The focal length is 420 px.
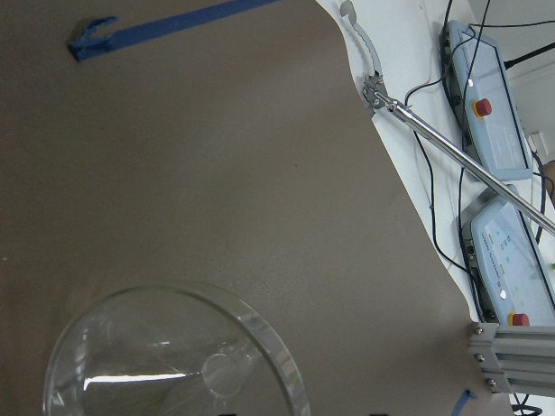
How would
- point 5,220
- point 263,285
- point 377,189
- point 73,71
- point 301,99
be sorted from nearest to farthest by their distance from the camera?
point 5,220
point 73,71
point 263,285
point 301,99
point 377,189

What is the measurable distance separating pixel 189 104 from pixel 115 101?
4.7 centimetres

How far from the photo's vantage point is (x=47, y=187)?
7.95 inches

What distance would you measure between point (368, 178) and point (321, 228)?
0.257 ft

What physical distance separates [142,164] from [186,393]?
12.9 cm

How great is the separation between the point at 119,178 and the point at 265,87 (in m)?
0.135

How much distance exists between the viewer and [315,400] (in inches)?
11.17

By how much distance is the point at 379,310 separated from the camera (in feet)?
1.131

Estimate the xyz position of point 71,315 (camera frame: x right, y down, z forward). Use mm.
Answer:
(-97, 51, 198)

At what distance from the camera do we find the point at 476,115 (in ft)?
2.321

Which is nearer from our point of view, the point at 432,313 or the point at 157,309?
the point at 157,309

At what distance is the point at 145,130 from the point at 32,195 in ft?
0.233

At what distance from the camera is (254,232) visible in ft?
0.910

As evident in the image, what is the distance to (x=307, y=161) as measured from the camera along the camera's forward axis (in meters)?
0.323

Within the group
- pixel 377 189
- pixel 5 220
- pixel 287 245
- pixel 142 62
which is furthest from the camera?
pixel 377 189

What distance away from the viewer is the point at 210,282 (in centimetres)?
24.9

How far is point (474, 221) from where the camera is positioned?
0.649 meters

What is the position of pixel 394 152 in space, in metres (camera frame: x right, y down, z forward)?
(0.163, -0.077, 0.586)

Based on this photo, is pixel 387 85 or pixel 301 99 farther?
pixel 387 85

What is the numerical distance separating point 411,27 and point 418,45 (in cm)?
3.1

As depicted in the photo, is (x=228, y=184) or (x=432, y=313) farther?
(x=432, y=313)

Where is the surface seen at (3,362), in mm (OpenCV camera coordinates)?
(-117, 66, 177)

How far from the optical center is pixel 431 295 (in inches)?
15.51
